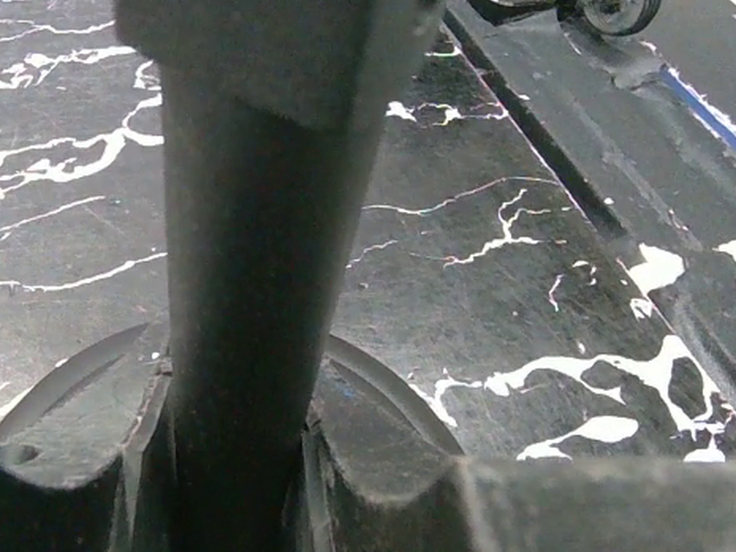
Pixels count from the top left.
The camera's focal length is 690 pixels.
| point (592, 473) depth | 36 millimeters |
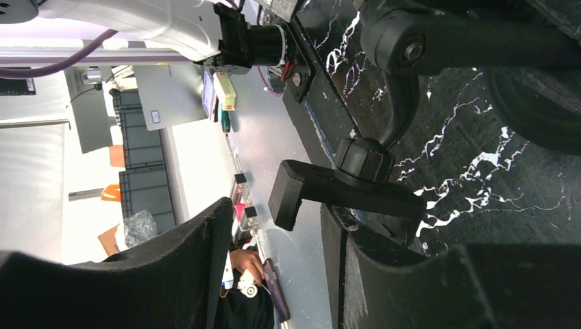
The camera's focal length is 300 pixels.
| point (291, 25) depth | 468 millimeters |
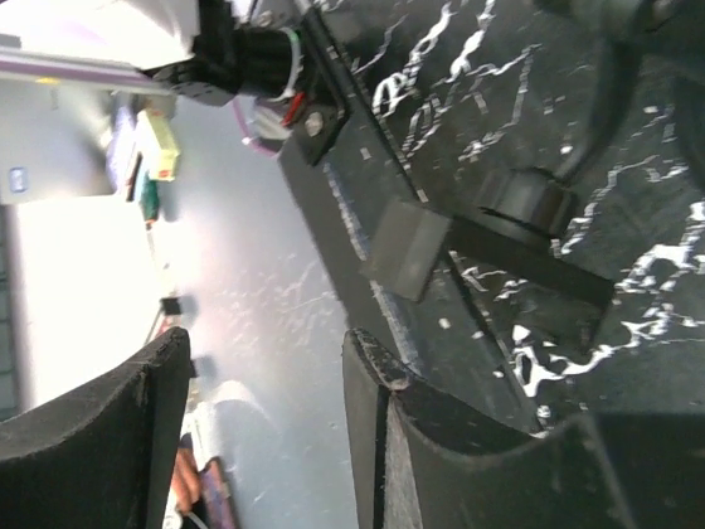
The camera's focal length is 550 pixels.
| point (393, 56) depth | 406 millimeters |
